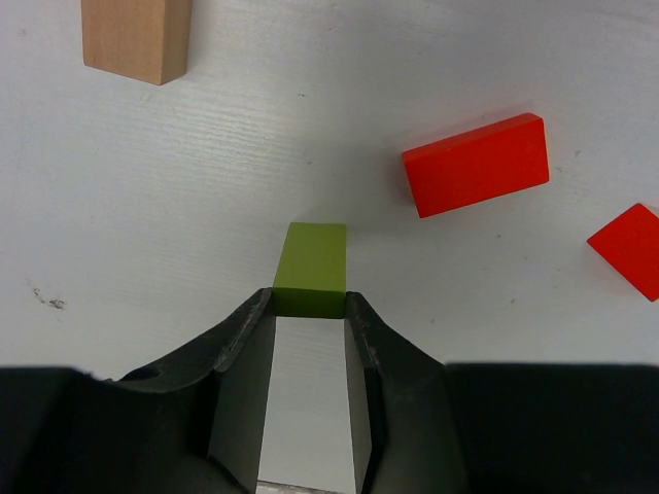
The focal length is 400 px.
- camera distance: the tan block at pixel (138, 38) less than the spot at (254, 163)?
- Yes
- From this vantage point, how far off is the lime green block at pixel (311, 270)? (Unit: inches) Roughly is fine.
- Around 6 in
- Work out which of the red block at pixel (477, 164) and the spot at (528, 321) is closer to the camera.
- The red block at pixel (477, 164)
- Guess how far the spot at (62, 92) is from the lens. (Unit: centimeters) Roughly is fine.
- Around 15 cm
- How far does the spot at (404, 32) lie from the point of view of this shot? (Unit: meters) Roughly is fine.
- Around 0.14 m
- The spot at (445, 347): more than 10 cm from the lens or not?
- Yes
